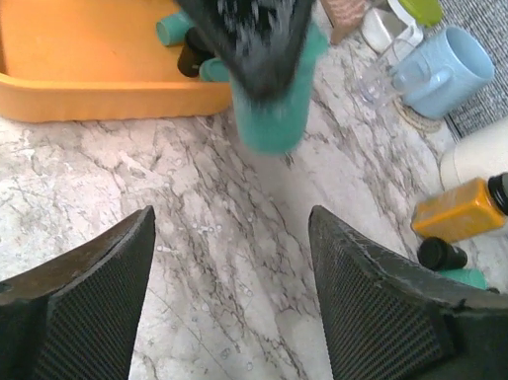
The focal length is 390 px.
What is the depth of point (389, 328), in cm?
7.4
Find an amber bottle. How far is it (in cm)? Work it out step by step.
Position in the image: (478, 206)
Opposite edges: (462, 185), (478, 234)
Apparent size = √((478 - 462)² + (234 - 185)²) = 52 px
Physical size ≈ 5.3 cm
Distance from the camera = focal length × physical size / apparent size = 390 × 5.3 / 52 = 39.8 cm
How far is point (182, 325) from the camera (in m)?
0.281
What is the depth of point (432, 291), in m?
0.073
